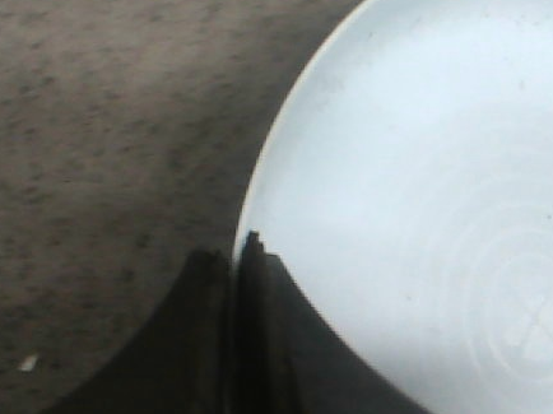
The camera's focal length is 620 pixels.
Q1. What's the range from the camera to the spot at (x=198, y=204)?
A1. 18.9cm

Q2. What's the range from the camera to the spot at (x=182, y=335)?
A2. 8.8cm

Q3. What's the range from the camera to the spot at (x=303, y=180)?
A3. 16.0cm

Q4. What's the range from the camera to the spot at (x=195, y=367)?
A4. 7.9cm

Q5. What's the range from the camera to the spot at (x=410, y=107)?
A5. 17.3cm

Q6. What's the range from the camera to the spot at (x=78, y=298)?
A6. 17.2cm

